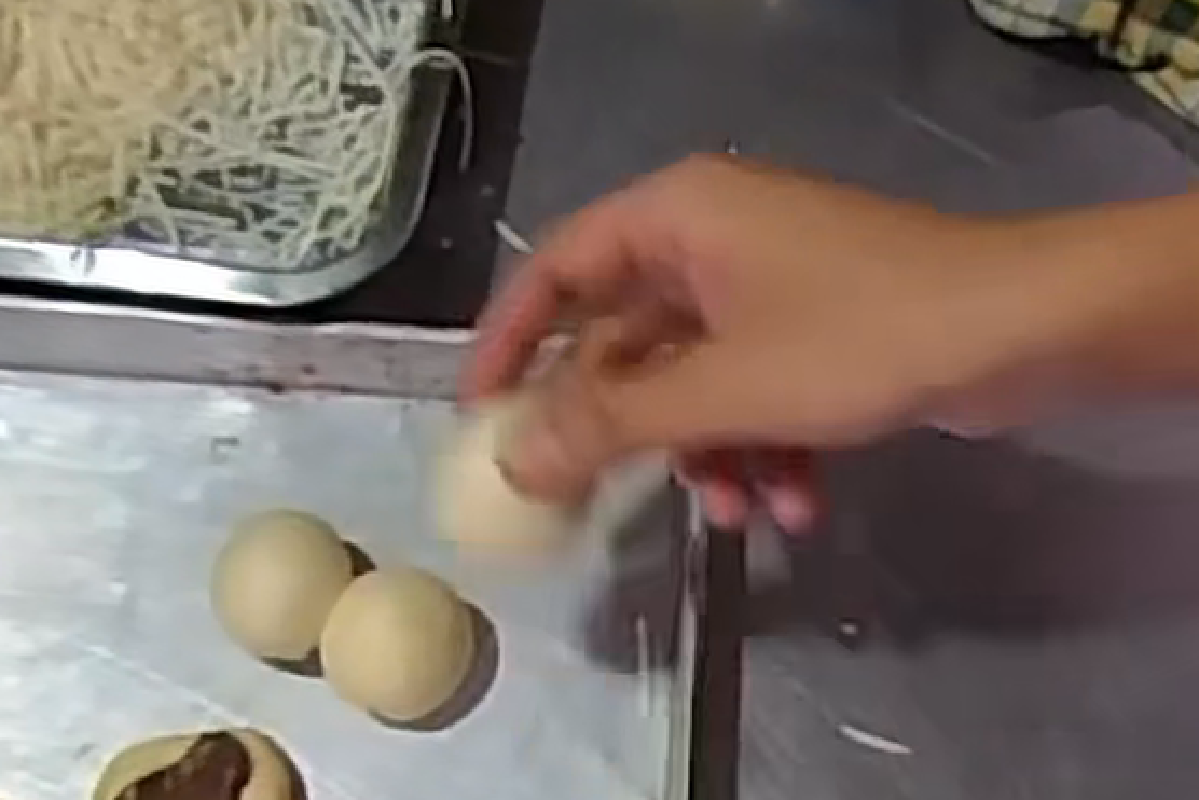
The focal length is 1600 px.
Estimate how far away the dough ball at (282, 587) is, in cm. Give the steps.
Opposite edges: (312, 514), (245, 651)
Real size ≈ 4.4 cm
Size in pixels = √((312 - 245)² + (651 - 514)²) = 153 px
Depth = focal length × real size / size in pixels = 1600 × 4.4 / 153 = 46.0 cm
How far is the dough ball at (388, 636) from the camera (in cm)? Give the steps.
Opposite edges: (400, 564), (399, 726)
Real size ≈ 4.7 cm
Size in pixels = √((400 - 399)² + (726 - 564)²) = 162 px
Depth = focal length × real size / size in pixels = 1600 × 4.7 / 162 = 46.4 cm
